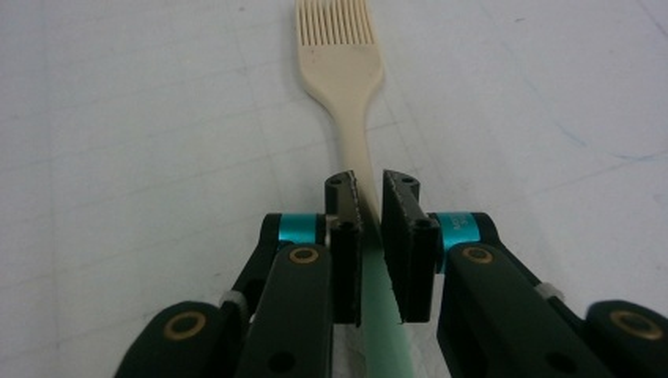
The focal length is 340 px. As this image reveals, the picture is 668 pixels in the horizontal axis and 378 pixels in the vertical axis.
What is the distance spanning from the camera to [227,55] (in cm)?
13.1

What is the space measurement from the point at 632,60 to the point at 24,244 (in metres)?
0.233

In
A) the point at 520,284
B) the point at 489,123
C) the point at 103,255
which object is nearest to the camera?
the point at 520,284

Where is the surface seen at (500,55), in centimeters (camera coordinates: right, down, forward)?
(6.8, -5.4, 13.9)

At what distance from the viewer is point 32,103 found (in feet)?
0.393

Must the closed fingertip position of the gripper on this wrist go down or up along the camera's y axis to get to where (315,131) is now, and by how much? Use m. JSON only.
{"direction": "up", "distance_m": 0.027}

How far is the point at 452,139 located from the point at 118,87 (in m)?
0.123

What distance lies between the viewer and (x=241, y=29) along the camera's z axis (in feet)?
0.447

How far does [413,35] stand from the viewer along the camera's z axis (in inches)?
5.52

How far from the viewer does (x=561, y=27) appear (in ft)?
0.481

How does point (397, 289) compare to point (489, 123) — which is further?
point (489, 123)

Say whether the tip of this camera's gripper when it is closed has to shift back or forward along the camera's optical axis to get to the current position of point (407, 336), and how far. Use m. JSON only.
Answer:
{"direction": "back", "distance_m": 0.022}

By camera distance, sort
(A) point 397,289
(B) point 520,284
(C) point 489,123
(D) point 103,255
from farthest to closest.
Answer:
1. (C) point 489,123
2. (D) point 103,255
3. (A) point 397,289
4. (B) point 520,284

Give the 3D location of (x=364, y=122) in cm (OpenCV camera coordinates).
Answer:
(1.1, -2.3, 12.0)

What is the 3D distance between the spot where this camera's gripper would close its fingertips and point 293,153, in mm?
30

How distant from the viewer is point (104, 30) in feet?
0.434

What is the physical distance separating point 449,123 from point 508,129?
0.073 feet

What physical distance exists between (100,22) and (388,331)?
0.154 meters

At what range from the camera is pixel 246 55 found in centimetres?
13.2

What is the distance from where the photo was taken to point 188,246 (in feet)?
0.346

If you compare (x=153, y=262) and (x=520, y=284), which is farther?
(x=153, y=262)

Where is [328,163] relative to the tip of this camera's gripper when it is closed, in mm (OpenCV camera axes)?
(-10, -15, 2)

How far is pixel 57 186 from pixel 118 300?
4.4 centimetres

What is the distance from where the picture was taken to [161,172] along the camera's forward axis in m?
0.113

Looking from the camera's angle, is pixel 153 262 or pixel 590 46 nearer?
pixel 153 262

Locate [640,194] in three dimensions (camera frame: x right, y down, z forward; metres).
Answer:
(0.109, 0.002, 0.121)

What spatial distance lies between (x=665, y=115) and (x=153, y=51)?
0.657ft
